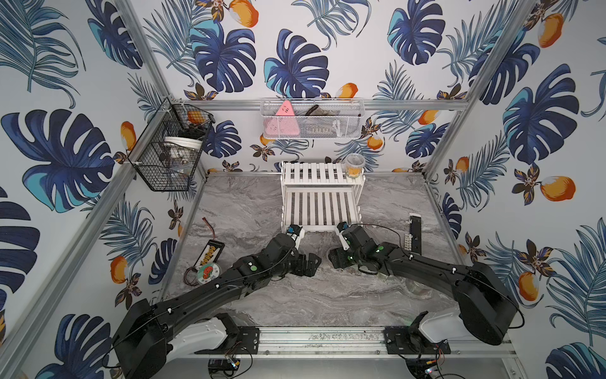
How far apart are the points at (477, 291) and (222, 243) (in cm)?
85.1
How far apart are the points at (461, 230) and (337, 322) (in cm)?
67.9
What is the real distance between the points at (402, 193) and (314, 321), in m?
0.73
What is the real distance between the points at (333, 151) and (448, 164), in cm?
54.7
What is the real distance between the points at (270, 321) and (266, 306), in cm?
5.1
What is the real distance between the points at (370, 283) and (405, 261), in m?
0.35
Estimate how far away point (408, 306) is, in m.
0.84
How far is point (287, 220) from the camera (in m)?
0.91
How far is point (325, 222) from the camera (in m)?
0.90
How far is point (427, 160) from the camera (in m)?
1.23
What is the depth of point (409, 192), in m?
1.17
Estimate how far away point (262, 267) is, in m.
0.61
